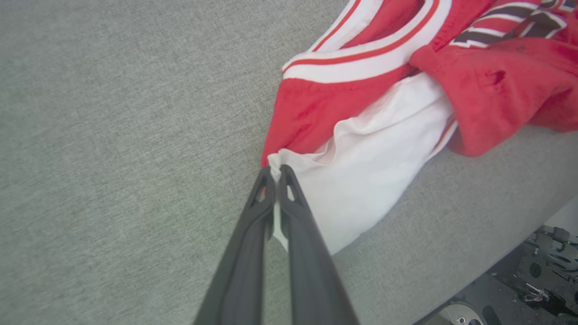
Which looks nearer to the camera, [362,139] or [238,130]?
[362,139]

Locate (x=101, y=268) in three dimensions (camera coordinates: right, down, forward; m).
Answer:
(-0.111, 0.068, 0.127)

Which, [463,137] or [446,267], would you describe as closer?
[463,137]

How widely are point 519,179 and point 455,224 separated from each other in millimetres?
69

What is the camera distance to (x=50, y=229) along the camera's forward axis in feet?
0.42

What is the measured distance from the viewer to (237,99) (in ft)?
0.48

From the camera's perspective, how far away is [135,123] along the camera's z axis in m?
0.14

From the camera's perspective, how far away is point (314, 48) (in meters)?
0.15

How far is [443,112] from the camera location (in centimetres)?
11.6

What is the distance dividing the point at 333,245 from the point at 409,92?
0.307 ft

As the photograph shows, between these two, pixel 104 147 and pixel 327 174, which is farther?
pixel 104 147

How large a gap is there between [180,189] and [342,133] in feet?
0.34

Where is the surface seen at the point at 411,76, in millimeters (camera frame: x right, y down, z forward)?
(70, -44, 122)

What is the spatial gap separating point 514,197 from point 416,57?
14.2cm

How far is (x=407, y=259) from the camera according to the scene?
0.486ft

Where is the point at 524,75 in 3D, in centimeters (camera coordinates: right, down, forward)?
(11.7, -4.0, 10.1)

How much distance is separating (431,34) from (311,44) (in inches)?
2.92

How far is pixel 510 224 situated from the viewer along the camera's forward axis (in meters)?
0.16

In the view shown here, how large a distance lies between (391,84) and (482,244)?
13.9cm

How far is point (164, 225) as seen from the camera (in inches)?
5.23

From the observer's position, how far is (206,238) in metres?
0.13
